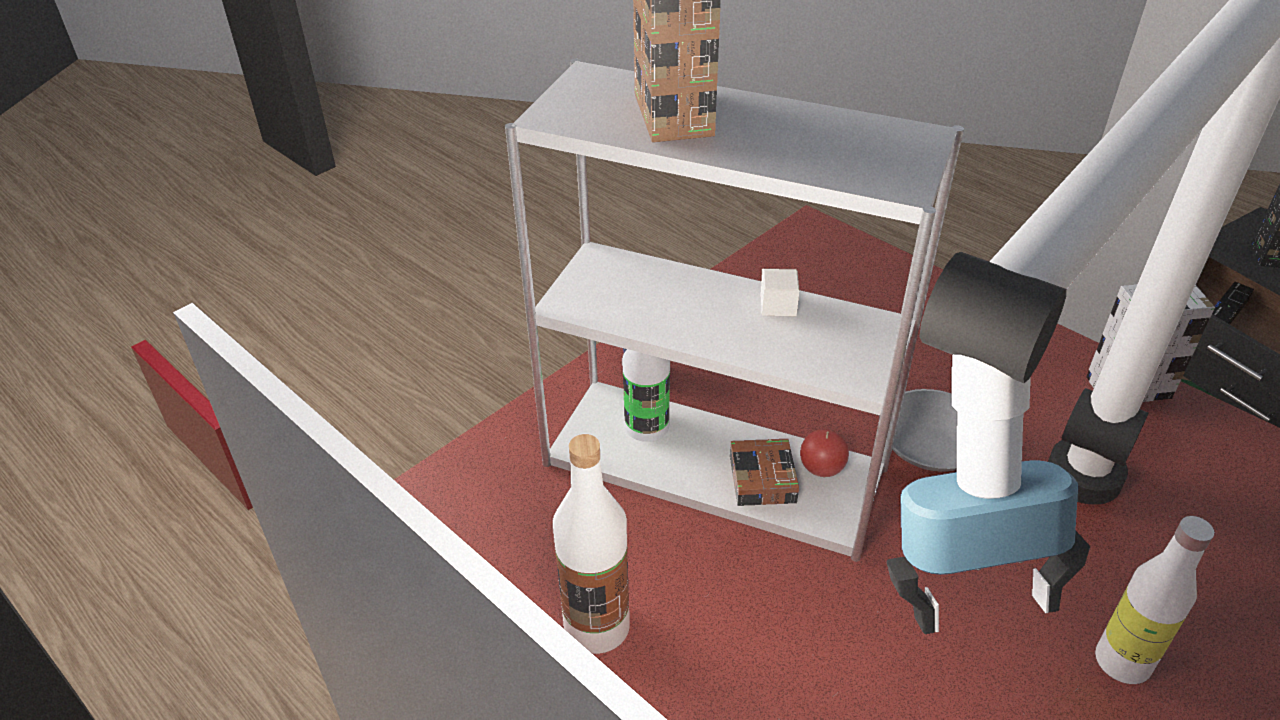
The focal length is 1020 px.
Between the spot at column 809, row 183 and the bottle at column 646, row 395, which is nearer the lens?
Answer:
the spot at column 809, row 183
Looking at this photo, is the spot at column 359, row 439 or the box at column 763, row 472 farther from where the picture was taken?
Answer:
the spot at column 359, row 439
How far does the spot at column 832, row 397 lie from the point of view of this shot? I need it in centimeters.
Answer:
roughly 109 cm
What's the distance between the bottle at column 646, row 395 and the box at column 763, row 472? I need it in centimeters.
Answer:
roughly 18 cm
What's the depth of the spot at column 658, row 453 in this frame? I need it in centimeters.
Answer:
roughly 135 cm
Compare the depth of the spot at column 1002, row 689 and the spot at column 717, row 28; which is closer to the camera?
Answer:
the spot at column 717, row 28
